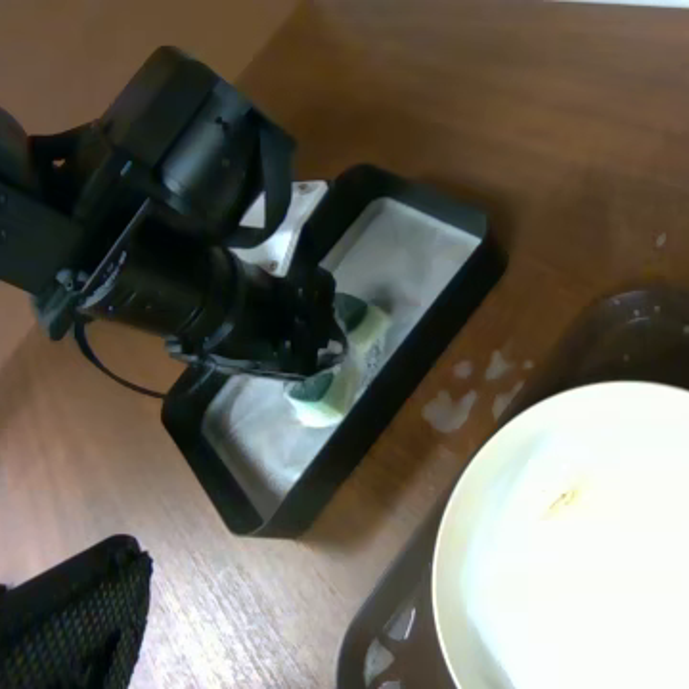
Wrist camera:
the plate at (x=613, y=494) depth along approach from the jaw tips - 189 mm.
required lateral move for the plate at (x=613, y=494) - Right.
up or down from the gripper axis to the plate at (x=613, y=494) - Down.
